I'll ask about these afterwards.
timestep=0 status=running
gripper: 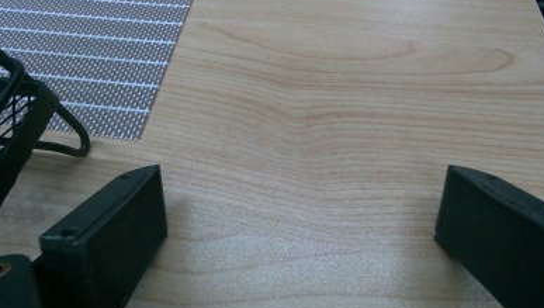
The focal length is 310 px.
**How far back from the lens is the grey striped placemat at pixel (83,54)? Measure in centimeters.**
13.6

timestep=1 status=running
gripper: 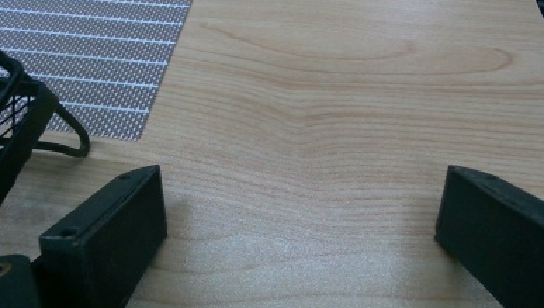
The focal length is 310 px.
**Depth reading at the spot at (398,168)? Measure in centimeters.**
10.9

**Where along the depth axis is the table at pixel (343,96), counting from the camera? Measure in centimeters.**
12.4

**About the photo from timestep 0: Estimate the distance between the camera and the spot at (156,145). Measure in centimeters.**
11.5

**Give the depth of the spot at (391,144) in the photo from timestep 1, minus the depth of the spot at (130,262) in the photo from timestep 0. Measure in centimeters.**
4.5

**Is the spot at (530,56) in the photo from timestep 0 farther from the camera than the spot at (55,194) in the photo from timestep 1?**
yes

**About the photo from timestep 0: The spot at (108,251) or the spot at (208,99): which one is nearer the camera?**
spot at (108,251)

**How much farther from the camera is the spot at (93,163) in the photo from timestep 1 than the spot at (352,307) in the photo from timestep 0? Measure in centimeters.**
2.3

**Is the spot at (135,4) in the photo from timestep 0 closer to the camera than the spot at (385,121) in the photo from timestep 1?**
no

